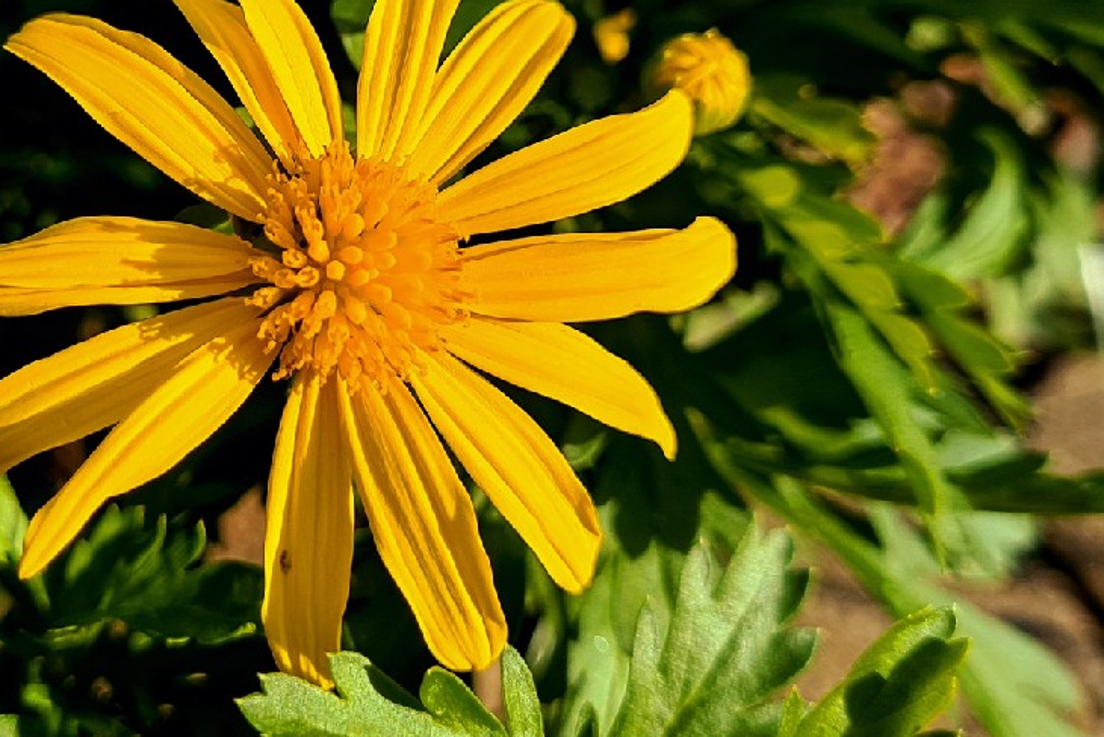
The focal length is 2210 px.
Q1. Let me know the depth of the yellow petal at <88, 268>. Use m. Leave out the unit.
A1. 0.144

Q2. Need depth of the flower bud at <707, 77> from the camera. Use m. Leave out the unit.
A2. 0.164

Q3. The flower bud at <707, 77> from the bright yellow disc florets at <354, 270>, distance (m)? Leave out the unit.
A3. 0.034

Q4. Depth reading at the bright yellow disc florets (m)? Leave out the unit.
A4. 0.146

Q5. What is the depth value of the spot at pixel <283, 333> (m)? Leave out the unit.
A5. 0.147

